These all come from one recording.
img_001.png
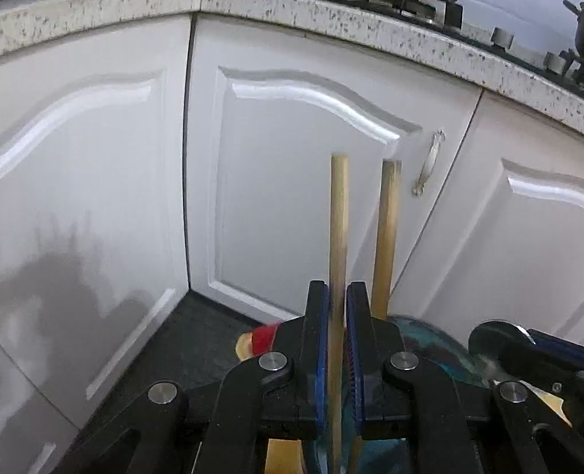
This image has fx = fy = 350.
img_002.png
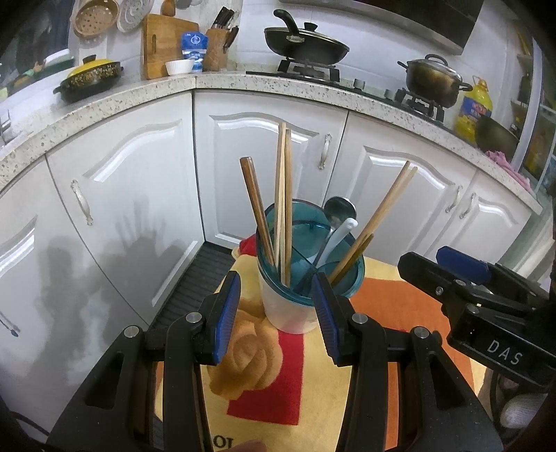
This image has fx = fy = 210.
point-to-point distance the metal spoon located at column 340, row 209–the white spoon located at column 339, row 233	3.0 centimetres
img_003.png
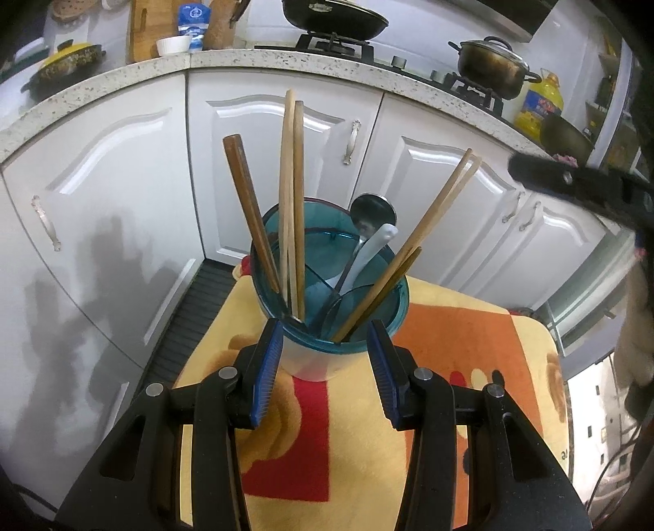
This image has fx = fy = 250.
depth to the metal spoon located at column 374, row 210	19.5 centimetres
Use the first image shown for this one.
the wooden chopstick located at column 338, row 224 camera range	13.4 centimetres
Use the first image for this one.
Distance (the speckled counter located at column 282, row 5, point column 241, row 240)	45.6 centimetres
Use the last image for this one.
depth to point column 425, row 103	37.7 centimetres
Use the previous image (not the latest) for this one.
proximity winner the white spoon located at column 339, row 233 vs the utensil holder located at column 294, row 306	the utensil holder
